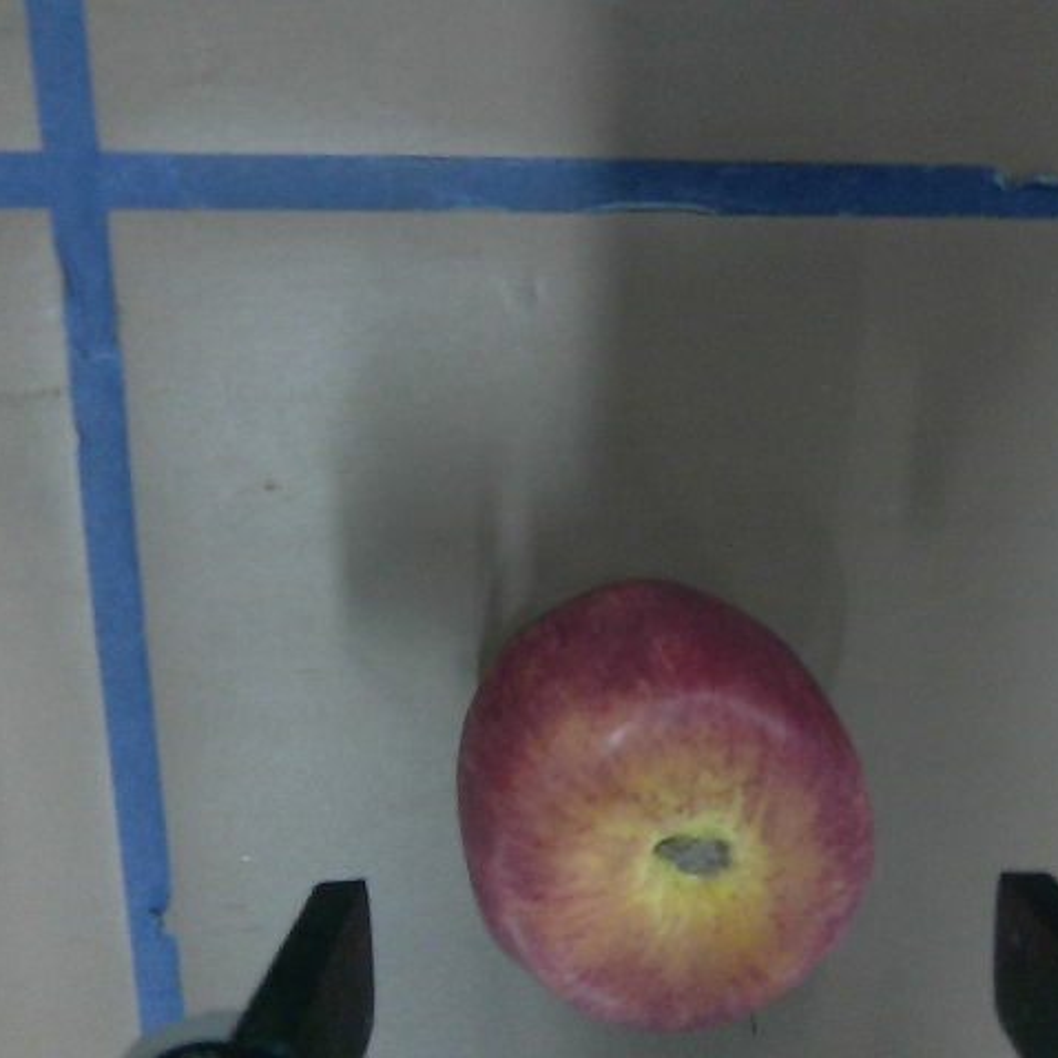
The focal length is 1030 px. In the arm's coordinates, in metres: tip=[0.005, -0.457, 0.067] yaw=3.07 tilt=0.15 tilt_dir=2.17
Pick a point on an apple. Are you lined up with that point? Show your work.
Apple: pixel (662, 804)
Spot straight below the gripper: (670, 875)
Gap right in the picture: about -0.001 m
Gap up in the picture: about 0.013 m
Picture right, in the arm's axes = (cos(yaw), sin(yaw)) = (cos(3.07), sin(3.07)) = (-0.997, 0.072)
Picture up, in the arm's axes = (-sin(yaw), cos(yaw)) = (-0.072, -0.997)
Move = gap right * picture right + gap up * picture up = -0.001 * (-0.997, 0.072) + 0.013 * (-0.072, -0.997) = (0.000, -0.013) m
Goal = tip + move = (0.005, -0.457) + (0.000, -0.013) = (0.005, -0.470) m
Length of the move = sqrt(0.000^2 + (-0.013)^2) = 0.013 m
Lined up (within 0.02 m)? 0.013 < 0.02, so yes
